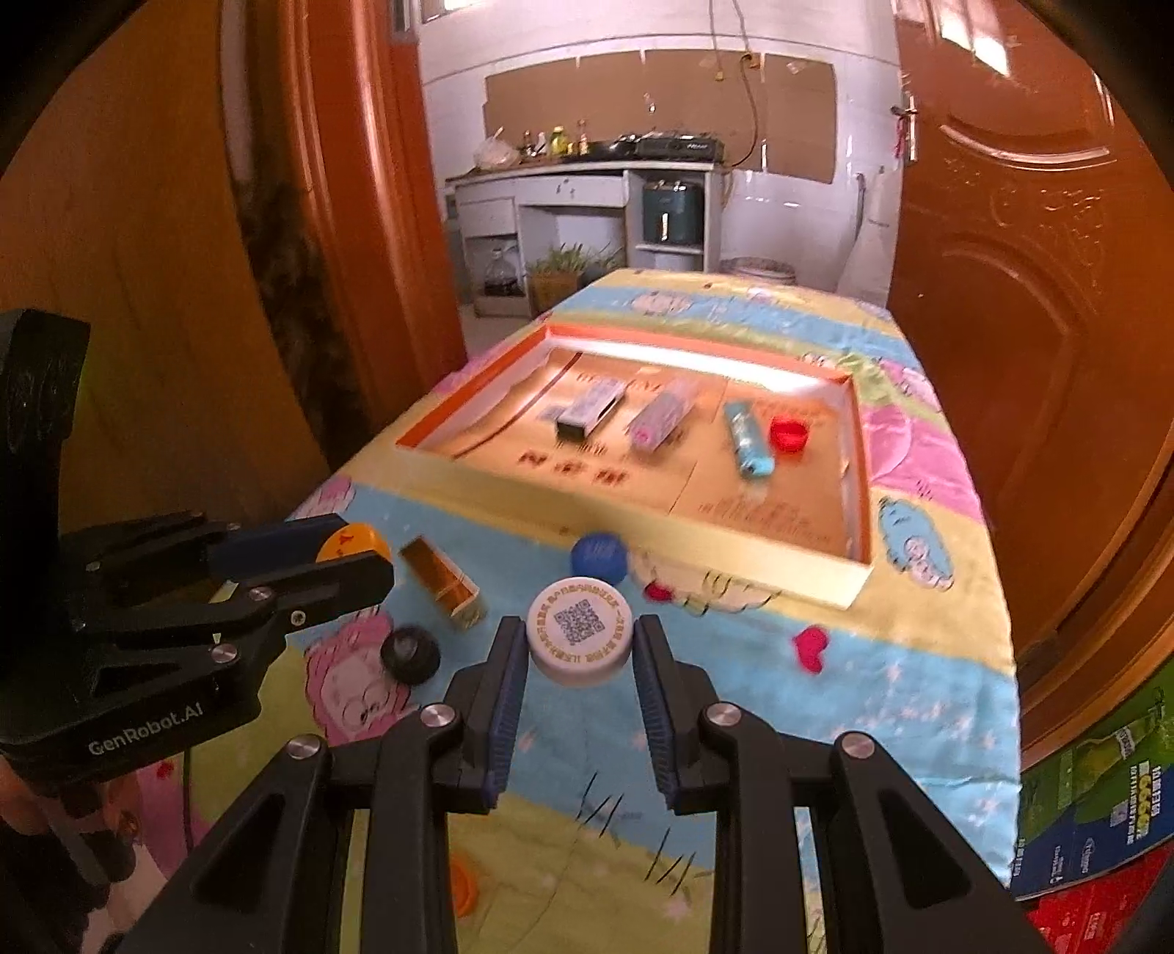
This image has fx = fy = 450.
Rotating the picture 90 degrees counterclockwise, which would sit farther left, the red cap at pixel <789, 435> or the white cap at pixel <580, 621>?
The red cap

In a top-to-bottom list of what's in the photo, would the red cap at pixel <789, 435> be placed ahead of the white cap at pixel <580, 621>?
Yes

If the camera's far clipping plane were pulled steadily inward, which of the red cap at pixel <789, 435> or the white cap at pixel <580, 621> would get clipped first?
The red cap

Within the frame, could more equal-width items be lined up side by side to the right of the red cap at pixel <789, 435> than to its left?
No

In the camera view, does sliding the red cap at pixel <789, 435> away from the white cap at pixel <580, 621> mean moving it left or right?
Right

